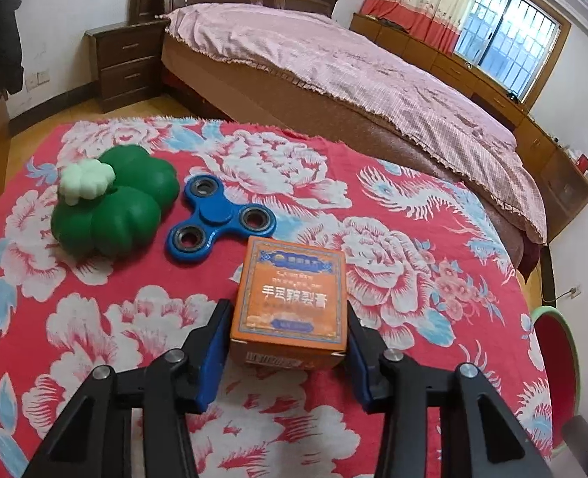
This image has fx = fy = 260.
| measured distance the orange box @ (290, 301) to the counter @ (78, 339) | 11.8 cm |
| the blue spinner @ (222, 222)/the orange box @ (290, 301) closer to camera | The orange box |
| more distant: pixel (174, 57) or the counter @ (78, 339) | Pixel (174, 57) |
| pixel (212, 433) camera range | 9.3 cm |
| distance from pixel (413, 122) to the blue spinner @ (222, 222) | 68.1 cm |
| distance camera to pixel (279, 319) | 9.2 cm |
